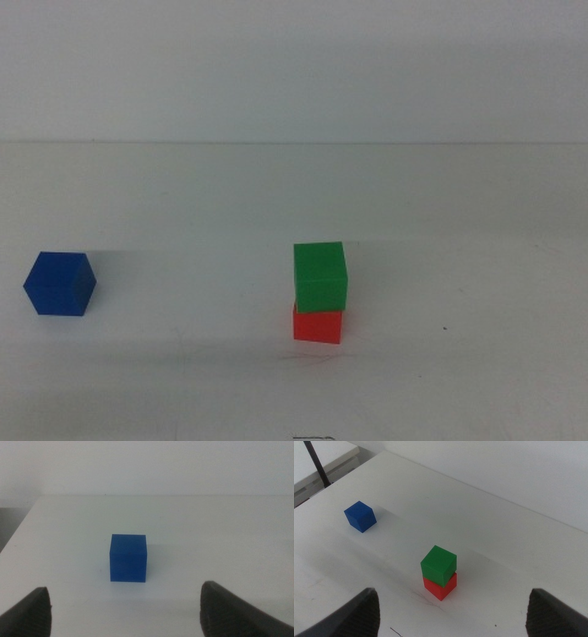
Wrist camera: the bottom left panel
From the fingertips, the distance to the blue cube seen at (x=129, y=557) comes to 8.2 in.
